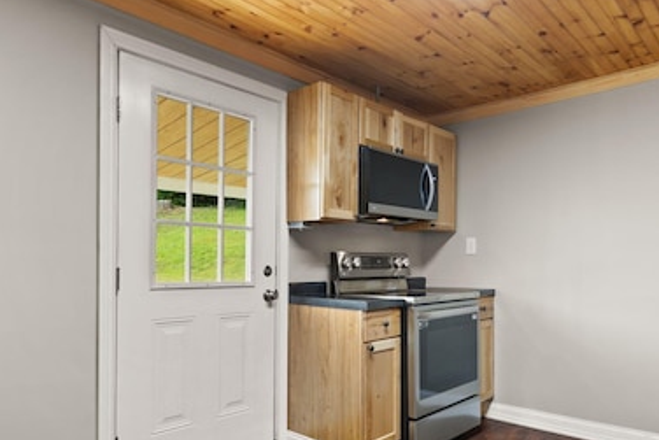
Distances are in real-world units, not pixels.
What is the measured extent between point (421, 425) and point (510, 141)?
2.08 metres

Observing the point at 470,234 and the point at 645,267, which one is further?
the point at 470,234

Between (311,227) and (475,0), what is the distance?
1.57 meters

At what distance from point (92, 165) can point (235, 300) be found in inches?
38.7

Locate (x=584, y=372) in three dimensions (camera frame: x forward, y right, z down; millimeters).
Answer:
(3034, 1642, 981)

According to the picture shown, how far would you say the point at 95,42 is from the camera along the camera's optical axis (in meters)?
2.39

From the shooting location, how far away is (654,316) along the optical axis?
9.15ft

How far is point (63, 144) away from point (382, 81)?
1947mm

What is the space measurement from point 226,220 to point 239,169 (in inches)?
11.6

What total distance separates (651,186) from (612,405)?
1362 millimetres

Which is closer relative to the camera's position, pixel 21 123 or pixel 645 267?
pixel 21 123

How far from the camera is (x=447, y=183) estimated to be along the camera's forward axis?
12.3 ft

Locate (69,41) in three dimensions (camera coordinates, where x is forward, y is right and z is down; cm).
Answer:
(232, -109, -75)

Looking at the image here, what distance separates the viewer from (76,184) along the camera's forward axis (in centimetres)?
229

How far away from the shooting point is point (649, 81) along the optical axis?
2.93 metres

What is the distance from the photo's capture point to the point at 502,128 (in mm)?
3633

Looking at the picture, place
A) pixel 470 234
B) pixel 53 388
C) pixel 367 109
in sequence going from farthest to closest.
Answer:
pixel 470 234, pixel 367 109, pixel 53 388

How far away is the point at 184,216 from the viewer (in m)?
2.64

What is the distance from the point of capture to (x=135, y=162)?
2.48 metres

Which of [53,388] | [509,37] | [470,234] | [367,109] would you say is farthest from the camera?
[470,234]

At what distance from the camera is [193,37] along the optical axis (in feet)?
8.88

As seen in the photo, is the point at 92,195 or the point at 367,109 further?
the point at 367,109

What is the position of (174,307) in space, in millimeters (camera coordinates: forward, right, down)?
(2569, -763, 445)
